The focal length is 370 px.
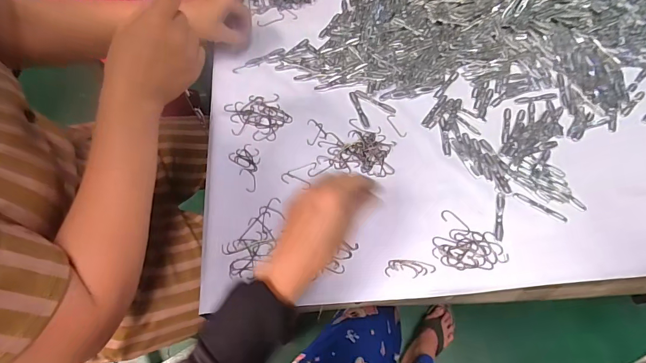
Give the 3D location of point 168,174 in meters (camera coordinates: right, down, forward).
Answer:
(-0.262, -0.012, 0.629)

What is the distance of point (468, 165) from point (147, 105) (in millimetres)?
404

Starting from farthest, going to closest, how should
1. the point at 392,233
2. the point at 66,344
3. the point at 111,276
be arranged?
the point at 392,233
the point at 111,276
the point at 66,344

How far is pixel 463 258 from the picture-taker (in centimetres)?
45.0

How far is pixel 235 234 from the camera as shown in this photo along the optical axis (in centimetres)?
45.7

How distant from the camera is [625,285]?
1.581ft

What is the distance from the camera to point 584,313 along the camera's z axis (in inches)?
49.98

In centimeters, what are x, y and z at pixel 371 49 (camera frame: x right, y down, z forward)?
(7.8, -21.2, 59.7)

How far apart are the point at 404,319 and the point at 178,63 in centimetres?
102.9

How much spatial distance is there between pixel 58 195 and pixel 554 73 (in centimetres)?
68.8

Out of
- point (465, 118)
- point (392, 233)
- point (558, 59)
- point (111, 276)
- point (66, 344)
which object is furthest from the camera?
point (558, 59)

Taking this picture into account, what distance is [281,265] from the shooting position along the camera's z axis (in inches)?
12.69

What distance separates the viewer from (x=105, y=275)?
1.000ft

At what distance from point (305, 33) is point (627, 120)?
51.6cm

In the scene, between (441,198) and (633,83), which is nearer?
(441,198)

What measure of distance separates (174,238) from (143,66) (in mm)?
269

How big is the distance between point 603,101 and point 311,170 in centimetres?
45.9

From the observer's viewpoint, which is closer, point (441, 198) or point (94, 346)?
point (94, 346)

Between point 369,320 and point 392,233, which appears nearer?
point 392,233

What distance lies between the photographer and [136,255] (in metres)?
0.34

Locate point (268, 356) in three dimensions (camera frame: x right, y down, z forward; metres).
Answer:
(-0.049, 0.157, 0.333)

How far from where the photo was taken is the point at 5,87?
1.185 feet

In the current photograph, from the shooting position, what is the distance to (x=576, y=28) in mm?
627
